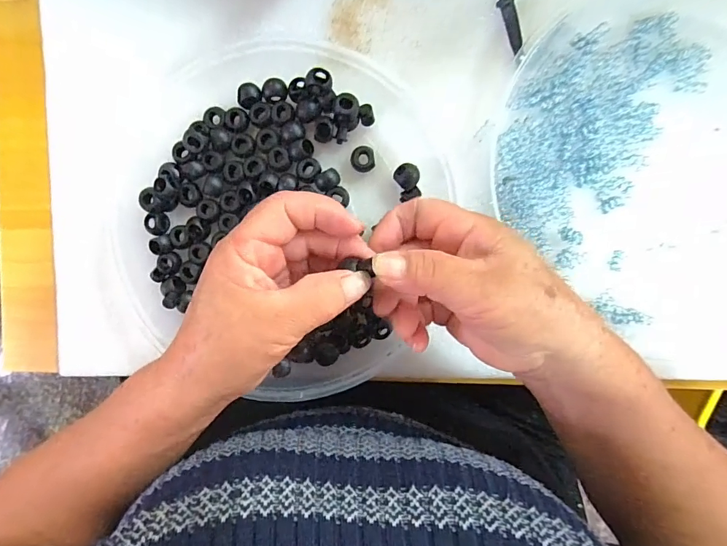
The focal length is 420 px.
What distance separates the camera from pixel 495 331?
0.197 metres

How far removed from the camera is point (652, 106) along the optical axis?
30.9 centimetres

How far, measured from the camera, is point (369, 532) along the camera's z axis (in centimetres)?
17.6

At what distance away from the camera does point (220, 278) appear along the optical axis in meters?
0.186

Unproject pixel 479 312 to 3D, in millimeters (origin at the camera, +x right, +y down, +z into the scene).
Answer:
(51, 18, 194)

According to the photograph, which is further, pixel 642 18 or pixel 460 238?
pixel 642 18

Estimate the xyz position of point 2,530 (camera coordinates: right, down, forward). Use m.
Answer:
(-0.189, 0.135, 0.199)

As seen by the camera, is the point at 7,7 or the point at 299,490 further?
the point at 7,7

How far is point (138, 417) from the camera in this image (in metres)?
0.194

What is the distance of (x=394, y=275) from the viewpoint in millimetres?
196

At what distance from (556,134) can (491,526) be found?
0.250m

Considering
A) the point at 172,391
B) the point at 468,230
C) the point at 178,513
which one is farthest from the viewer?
the point at 468,230

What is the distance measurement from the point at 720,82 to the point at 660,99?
0.125 ft

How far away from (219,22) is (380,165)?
16.5 cm

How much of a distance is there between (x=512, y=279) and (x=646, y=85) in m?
0.216

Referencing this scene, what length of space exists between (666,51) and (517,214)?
5.96 inches

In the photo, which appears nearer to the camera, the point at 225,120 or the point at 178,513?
the point at 178,513

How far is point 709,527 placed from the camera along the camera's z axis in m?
0.226

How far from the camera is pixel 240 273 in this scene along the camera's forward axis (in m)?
0.188

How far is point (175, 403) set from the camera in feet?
0.629

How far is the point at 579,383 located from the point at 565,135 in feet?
0.583

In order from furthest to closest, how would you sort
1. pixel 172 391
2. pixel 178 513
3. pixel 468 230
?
1. pixel 468 230
2. pixel 172 391
3. pixel 178 513

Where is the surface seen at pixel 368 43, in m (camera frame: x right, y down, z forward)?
(0.002, -0.169, 0.309)
